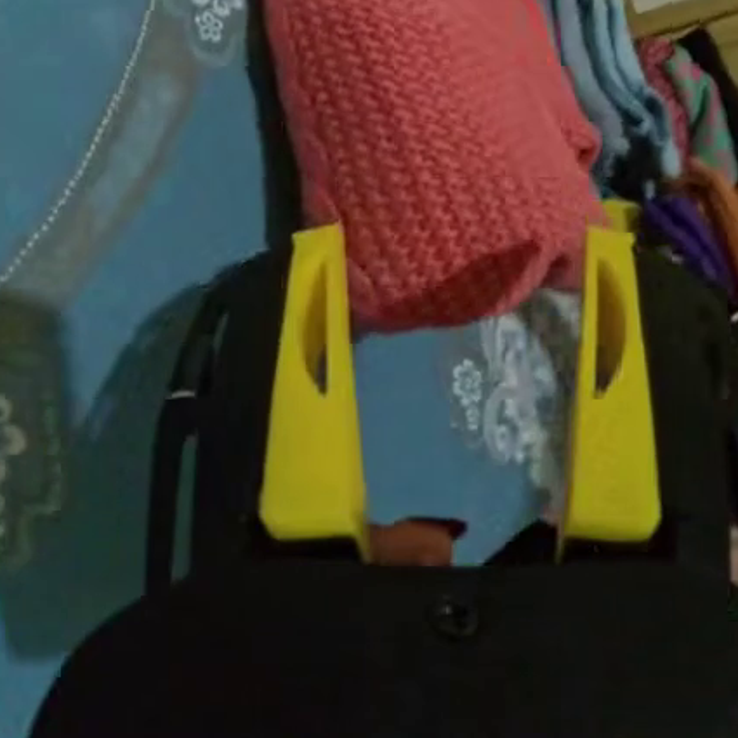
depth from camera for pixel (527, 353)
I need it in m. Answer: about 0.650 m
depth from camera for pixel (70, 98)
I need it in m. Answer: about 0.245 m
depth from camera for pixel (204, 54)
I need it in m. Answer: about 0.308 m
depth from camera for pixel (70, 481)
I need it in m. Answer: about 0.261 m
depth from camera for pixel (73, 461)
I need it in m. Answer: about 0.263 m
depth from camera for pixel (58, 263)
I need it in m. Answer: about 0.253 m
